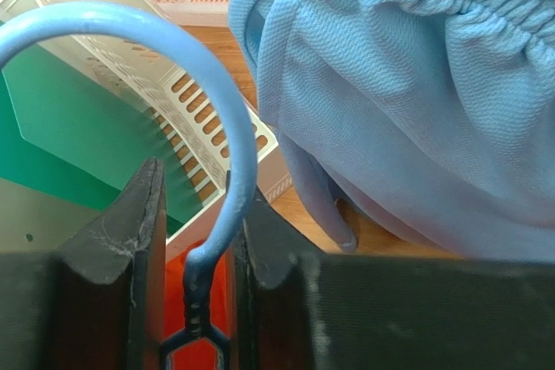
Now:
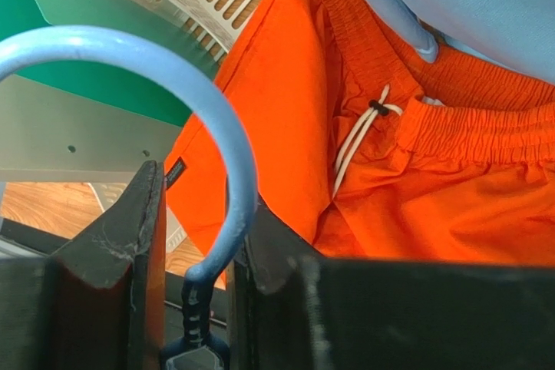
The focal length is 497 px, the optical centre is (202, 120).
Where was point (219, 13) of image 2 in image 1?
[184, 105]
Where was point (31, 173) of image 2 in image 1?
out of view
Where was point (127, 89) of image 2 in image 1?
[93, 185]
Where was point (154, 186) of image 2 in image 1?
on the gripper
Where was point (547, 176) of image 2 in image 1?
hidden
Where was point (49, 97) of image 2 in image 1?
[10, 180]
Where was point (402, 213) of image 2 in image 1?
hidden
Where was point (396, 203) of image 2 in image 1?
hidden
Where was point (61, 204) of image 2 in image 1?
out of view
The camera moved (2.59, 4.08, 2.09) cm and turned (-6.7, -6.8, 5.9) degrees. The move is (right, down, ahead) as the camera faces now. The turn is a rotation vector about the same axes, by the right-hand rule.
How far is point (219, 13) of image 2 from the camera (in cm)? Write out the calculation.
Match in image 1: (184, 105)
Lens distortion: small
With the camera's turn undone = (184, 105) rotated by (6.7, 6.8, -5.9) degrees = (239, 45)
Disparity in y = 45 - 13 = 32 px
Pixels from centre = 45 - 120 = -75 px
Depth = (focal length * move down - pixels from centre * move ahead) / disparity = (497 * 4.08 - (-75) * 2.09) / 32 = (2027.76 - (-156.75)) / 32 = 2184.51 / 32 = 68.3 cm
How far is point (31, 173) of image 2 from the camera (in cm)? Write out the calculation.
Match in image 1: out of view, so can't triangulate
Estimated depth ≈ 45.1 cm
